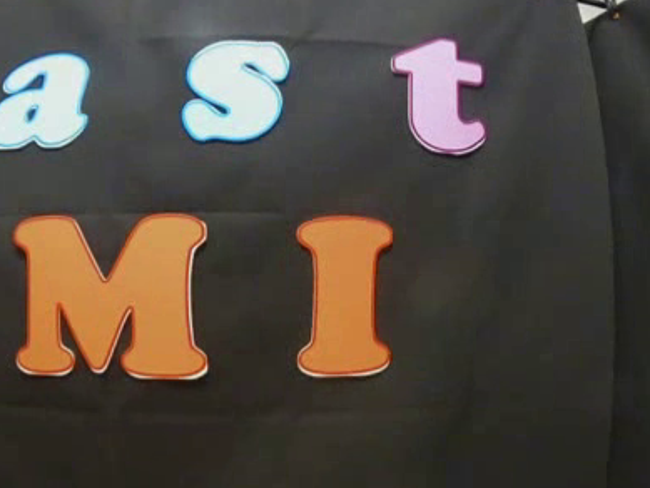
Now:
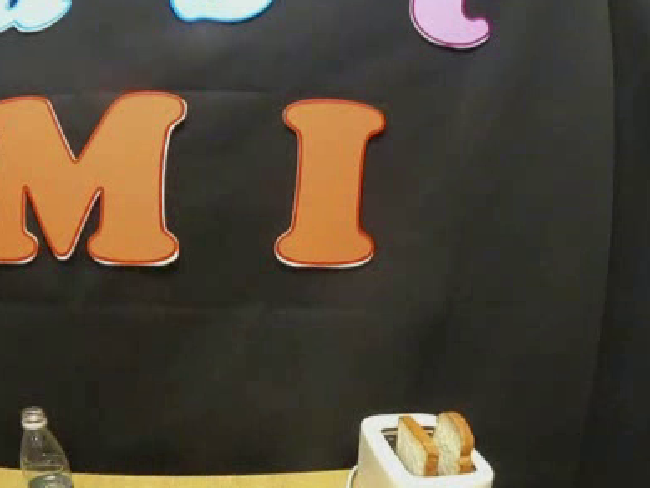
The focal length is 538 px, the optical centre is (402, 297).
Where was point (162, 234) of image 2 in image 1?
[191, 350]
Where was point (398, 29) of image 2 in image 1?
[398, 139]
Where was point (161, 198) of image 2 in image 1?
[187, 316]
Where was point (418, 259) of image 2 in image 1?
[432, 364]
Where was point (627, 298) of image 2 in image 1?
[635, 380]
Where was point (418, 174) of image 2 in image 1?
[428, 282]
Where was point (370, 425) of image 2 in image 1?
out of view
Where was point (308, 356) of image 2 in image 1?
[336, 456]
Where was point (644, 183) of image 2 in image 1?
[643, 268]
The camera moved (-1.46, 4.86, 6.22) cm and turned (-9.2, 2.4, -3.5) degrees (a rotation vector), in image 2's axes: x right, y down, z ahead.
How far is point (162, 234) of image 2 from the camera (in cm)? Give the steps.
Same point in image 1: (191, 350)
Lens distortion: too large to triangulate
Depth ≈ 77.3 cm
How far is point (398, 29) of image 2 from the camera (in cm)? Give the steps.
Same point in image 1: (398, 139)
Lens distortion: too large to triangulate
Depth ≈ 83.2 cm
